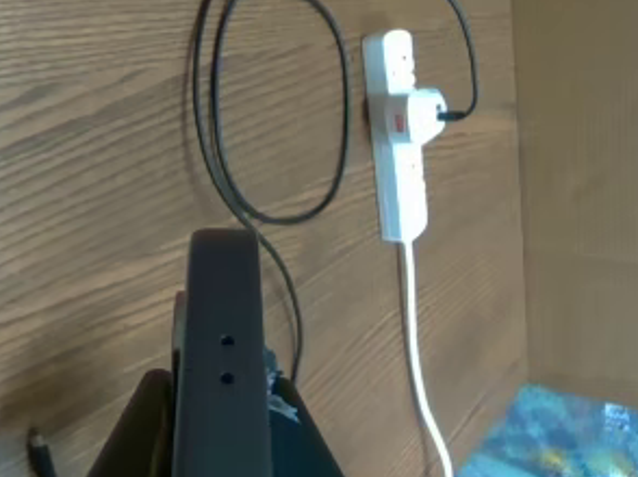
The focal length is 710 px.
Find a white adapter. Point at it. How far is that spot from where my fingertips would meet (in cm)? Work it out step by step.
Where the fingertips would meet: at (222, 408), depth ≈ 9.5 cm
White adapter: at (404, 105), depth ≈ 64.8 cm
Ahead = object depth − fingertip depth = 64.8 − 9.5 = 55.3 cm
Right of the fingertips ≈ 16.1 cm
Down from the fingertips ≈ -8.4 cm
Distance = √(ahead² + right² + down²) = √(55.3² + 16.1² + (-8.4)²) = 58.2 cm
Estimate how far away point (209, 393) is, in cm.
7.2
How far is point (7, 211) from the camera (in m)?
0.393
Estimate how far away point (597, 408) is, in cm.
101.5
